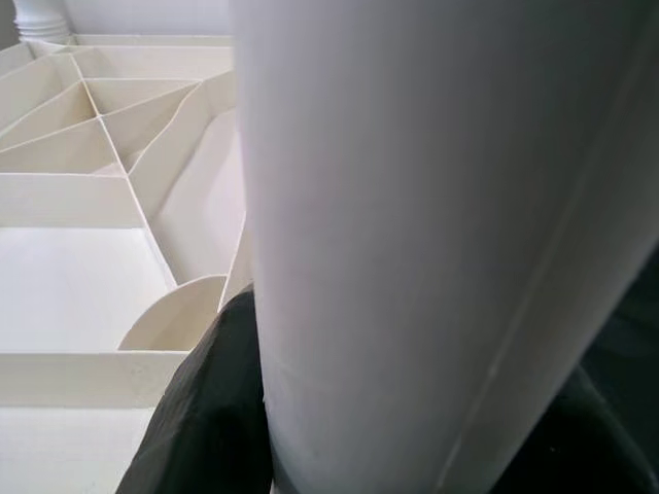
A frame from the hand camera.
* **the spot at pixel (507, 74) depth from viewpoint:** 1.5 inches
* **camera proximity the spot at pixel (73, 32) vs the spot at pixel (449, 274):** The spot at pixel (449, 274)
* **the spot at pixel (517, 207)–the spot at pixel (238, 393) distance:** 1.7 inches
